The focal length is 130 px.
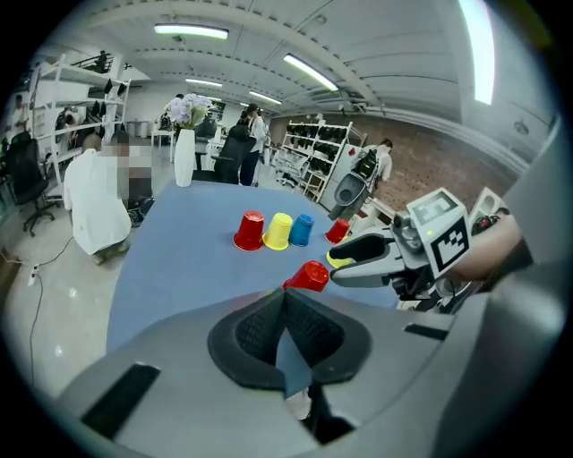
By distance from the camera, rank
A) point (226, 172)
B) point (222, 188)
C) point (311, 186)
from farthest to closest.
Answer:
point (311, 186) > point (226, 172) > point (222, 188)

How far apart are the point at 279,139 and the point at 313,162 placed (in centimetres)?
300.3

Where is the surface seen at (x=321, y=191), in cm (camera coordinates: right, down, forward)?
(90.4, -76.6, 310.7)

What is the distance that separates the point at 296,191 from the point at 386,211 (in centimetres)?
210.1

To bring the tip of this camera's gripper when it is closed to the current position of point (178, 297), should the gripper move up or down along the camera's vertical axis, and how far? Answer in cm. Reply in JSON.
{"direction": "down", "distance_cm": 6.6}

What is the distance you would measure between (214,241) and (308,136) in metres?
4.207

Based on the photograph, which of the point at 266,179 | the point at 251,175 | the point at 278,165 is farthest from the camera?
the point at 278,165

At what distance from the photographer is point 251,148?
1.452 meters

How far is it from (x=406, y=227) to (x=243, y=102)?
720.2 centimetres

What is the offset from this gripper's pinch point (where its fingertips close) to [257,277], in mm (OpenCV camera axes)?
(-62, 56, 148)

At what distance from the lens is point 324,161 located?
3018 millimetres

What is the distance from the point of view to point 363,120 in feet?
8.445

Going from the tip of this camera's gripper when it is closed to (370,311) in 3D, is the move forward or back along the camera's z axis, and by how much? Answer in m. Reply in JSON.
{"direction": "back", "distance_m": 0.045}

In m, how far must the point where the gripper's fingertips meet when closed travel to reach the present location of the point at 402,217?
0.171

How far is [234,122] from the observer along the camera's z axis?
4.935m

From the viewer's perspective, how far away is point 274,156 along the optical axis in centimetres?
525.6

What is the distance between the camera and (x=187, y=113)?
0.285 m

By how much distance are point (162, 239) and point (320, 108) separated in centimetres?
529.9

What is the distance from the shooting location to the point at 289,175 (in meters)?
3.851

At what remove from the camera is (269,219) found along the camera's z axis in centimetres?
45.7

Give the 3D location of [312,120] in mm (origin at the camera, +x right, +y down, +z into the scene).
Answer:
(864, -3196, 3507)

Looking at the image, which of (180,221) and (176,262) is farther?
(180,221)

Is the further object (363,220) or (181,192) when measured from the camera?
(363,220)

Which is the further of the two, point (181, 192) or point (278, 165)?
point (278, 165)

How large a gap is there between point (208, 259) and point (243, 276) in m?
0.082

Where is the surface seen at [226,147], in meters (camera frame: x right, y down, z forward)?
(-0.714, -0.964, 1.485)

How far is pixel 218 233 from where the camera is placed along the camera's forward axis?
0.323 metres
